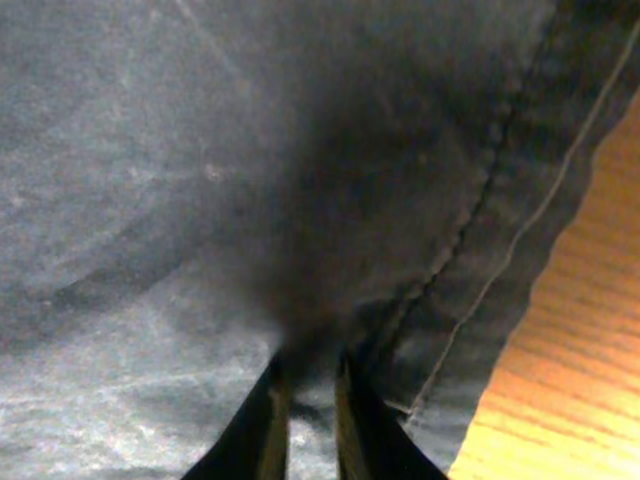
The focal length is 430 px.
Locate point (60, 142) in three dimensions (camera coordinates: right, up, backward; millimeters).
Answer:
(-50, 19, -81)

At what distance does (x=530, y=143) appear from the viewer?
0.240 ft

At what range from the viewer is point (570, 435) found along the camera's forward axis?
9.7 cm

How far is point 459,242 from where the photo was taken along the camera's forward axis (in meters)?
0.082

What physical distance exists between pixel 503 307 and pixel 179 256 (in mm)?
66

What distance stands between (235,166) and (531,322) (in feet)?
0.215

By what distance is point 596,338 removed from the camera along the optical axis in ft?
0.284

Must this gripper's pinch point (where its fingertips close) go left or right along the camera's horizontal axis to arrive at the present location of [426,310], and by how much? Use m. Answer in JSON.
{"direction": "right", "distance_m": 0.024}

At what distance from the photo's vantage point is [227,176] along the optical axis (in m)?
0.081

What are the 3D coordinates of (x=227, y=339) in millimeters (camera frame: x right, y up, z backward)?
(-21, -22, -96)

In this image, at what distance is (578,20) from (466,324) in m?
0.056

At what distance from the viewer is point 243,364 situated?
3.88 inches

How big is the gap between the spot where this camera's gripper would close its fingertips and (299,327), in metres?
0.016

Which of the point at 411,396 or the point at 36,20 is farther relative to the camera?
the point at 411,396

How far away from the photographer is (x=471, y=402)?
0.096 metres

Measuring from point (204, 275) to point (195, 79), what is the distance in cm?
3.9

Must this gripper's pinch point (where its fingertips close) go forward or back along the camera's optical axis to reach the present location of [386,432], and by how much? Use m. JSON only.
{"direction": "back", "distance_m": 0.032}

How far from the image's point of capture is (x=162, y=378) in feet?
0.337

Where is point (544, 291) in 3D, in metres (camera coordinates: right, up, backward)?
(0.043, -0.010, -0.084)

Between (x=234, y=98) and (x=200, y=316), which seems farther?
(x=200, y=316)

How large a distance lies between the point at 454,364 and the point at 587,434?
0.035m

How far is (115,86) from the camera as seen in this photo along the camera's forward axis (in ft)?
0.248

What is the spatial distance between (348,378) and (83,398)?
0.235ft

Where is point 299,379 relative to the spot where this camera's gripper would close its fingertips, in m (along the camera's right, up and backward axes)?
(-0.002, 0.003, -0.004)

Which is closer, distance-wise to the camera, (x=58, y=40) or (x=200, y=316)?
(x=58, y=40)
